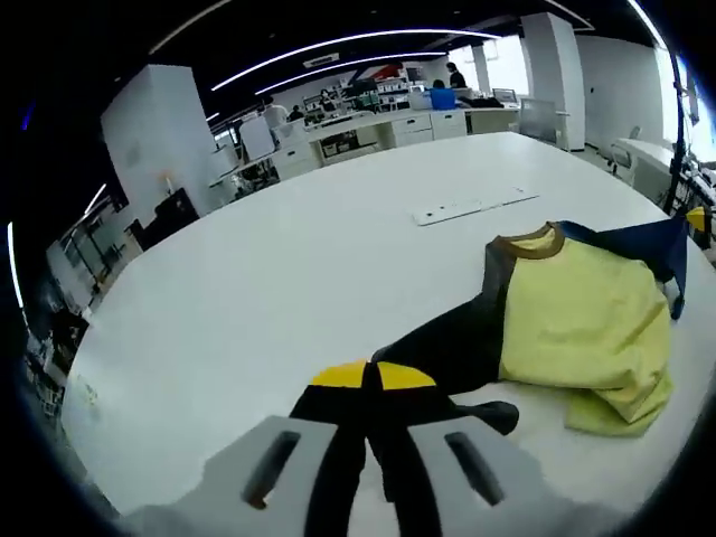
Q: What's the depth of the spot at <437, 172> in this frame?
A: Depth: 58.6 cm.
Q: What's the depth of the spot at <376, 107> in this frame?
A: Depth: 445.0 cm.
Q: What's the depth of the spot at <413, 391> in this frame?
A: Depth: 8.4 cm.
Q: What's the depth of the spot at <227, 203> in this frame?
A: Depth: 230.4 cm.
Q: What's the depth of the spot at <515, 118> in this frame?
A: Depth: 201.8 cm.
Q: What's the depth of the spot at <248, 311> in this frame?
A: Depth: 34.1 cm.
